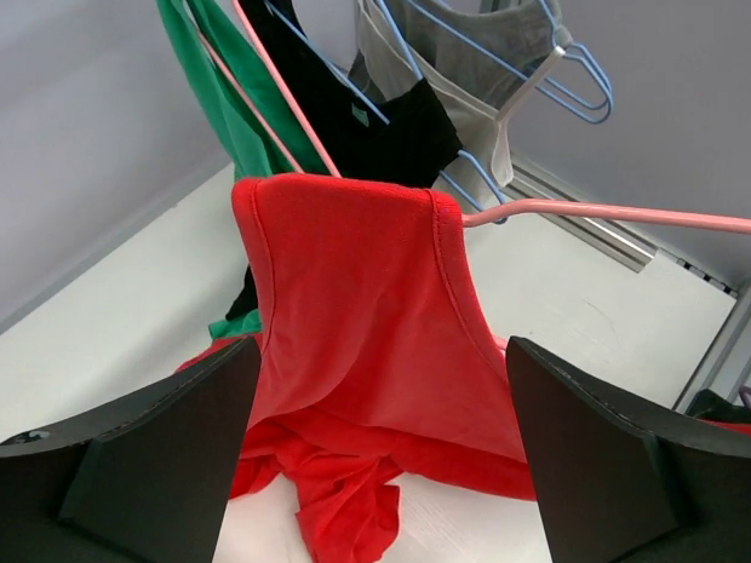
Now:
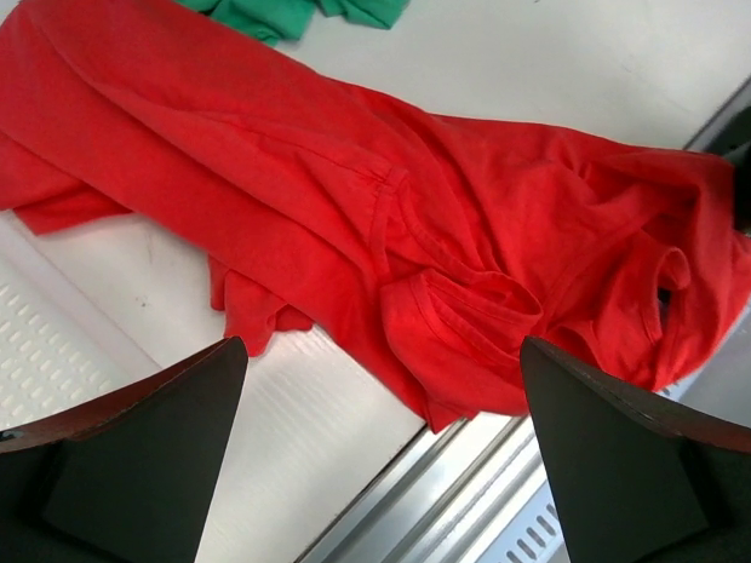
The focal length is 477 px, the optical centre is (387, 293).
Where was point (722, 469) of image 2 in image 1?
on the gripper
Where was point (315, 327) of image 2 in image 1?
out of view
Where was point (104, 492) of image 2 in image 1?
on the gripper
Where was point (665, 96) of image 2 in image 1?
[638, 388]
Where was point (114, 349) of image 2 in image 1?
out of view
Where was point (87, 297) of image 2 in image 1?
out of view
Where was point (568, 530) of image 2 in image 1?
on the gripper
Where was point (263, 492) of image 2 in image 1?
out of view
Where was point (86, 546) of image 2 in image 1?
on the gripper
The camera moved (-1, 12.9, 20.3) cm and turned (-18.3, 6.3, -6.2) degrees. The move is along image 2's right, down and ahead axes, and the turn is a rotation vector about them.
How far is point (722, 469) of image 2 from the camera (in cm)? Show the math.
Same point in image 1: it moves with the camera, so can't triangulate
Estimated depth ≈ 6.1 cm
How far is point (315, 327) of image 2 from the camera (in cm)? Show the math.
Same point in image 1: out of view, so can't triangulate
Estimated depth ≈ 34.6 cm
